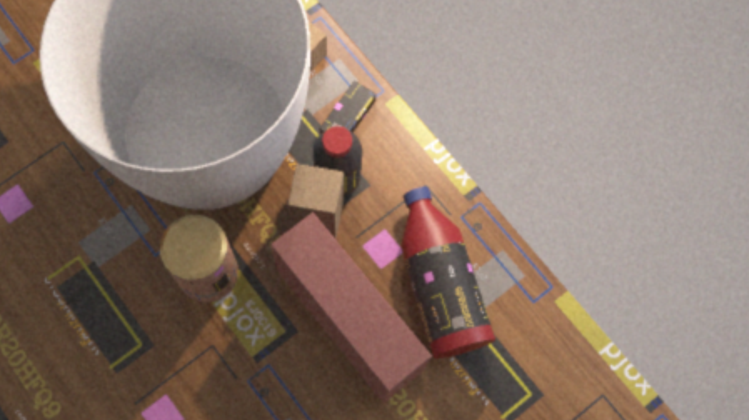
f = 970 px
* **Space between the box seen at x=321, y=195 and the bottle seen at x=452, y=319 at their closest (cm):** 6.6
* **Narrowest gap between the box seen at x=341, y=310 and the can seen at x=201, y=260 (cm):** 4.3
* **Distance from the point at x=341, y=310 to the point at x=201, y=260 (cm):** 14.6
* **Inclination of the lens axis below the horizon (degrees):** 73
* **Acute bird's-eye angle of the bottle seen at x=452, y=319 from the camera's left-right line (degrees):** 74
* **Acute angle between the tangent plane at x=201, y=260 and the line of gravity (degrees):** 89
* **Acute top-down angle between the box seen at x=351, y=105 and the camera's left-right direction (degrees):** 57
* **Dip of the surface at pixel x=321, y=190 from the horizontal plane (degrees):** 0
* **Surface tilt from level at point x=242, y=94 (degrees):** 0
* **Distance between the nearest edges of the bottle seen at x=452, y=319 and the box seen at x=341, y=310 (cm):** 1.4
